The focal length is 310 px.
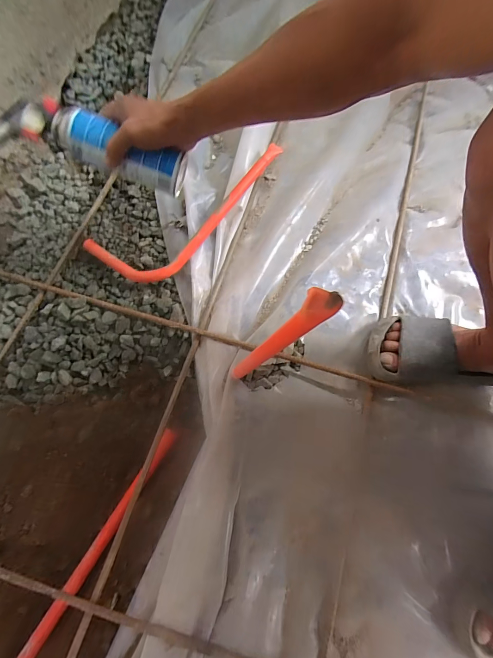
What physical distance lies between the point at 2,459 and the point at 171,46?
3.199 feet

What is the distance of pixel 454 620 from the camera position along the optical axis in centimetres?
45.2

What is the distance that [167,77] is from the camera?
2.414 feet

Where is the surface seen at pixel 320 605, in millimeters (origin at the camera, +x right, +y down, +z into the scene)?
(106, 398, 446)

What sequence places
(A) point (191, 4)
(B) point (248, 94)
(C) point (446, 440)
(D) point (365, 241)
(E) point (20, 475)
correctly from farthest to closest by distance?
1. (A) point (191, 4)
2. (D) point (365, 241)
3. (C) point (446, 440)
4. (E) point (20, 475)
5. (B) point (248, 94)

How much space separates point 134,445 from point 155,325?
211 millimetres

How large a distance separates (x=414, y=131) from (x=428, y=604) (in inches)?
36.18

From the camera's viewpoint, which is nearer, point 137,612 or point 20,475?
point 137,612

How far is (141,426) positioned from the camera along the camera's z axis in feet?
1.767

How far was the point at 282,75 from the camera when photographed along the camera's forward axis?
12.89 inches

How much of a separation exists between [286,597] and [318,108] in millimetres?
646

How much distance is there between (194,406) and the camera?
582 millimetres

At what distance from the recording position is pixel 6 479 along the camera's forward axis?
45.7cm

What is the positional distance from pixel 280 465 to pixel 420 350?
297 millimetres

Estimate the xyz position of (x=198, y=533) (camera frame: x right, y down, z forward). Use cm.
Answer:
(-6.7, 28.6, 43.3)

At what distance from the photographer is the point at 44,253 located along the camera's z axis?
1.962 feet

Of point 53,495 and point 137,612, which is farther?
point 53,495

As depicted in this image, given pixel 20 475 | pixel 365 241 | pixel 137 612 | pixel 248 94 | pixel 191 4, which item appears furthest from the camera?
pixel 191 4

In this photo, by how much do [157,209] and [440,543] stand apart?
777mm

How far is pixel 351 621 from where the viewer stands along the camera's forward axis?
446 mm

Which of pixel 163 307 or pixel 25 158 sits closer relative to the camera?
pixel 163 307

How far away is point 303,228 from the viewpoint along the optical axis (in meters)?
0.626

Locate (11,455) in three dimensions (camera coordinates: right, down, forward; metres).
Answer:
(-0.350, 0.188, 0.460)
